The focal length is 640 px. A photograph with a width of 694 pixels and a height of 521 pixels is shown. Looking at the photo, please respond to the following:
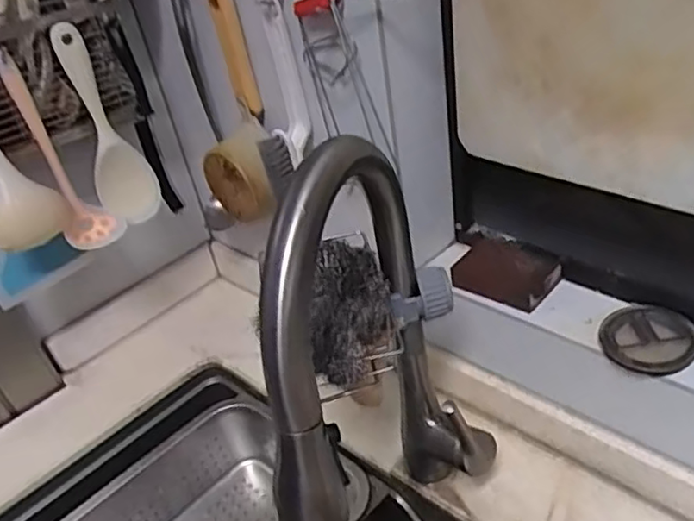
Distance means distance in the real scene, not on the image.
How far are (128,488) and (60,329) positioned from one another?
24.6 centimetres

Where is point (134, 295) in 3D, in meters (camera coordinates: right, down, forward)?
(-0.299, 0.052, 0.945)

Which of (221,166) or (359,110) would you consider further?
(221,166)

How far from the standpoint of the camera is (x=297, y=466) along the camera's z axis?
0.362 metres

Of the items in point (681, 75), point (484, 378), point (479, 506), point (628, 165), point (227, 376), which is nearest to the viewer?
point (681, 75)

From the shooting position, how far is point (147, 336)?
930 mm

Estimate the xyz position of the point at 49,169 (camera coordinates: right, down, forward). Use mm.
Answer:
(-318, -96, 737)

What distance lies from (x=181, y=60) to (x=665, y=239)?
58.4 cm

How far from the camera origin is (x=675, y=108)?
0.440 metres

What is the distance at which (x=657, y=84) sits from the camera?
443mm

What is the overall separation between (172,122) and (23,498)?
49.3 cm

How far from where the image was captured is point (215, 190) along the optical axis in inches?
30.49

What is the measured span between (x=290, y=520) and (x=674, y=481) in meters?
0.370

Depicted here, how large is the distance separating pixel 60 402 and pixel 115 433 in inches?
4.06

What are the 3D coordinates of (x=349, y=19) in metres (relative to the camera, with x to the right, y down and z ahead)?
(0.004, -0.207, 0.572)

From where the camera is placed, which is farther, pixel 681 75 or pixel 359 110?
pixel 359 110

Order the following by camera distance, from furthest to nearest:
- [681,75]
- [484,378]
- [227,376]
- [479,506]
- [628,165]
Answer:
[227,376], [484,378], [479,506], [628,165], [681,75]

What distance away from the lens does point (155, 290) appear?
37.69 inches

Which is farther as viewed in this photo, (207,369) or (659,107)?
(207,369)

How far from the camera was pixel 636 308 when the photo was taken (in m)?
0.572

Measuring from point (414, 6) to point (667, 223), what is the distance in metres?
0.311

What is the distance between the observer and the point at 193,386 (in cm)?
84.9

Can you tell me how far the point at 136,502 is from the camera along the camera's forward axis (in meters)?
0.770
